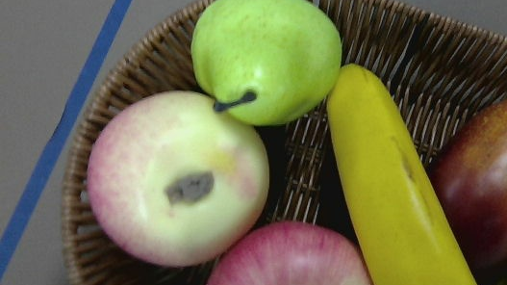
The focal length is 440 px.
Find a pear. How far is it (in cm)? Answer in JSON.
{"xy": [265, 51], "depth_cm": 19.6}
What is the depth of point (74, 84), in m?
0.27
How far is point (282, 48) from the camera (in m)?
0.20
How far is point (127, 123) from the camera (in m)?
0.20
